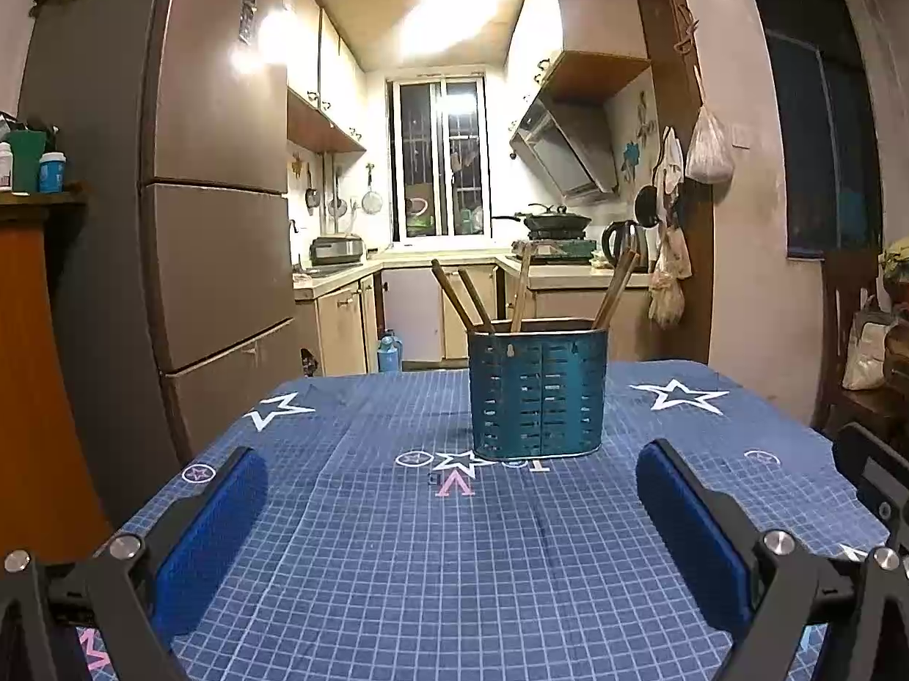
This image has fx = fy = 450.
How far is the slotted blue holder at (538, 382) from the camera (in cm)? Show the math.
Actual size ≈ 14.4 cm
Edges: (470, 391), (604, 385)
Size in pixels = sqrt((604 - 470)^2 + (391 - 385)^2) = 134 px
Depth = focal length * actual size / size in pixels = 450 * 14.4 / 134 = 48.4 cm
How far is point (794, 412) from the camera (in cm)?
143.5
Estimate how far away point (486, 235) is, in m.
3.590
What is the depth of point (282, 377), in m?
1.127
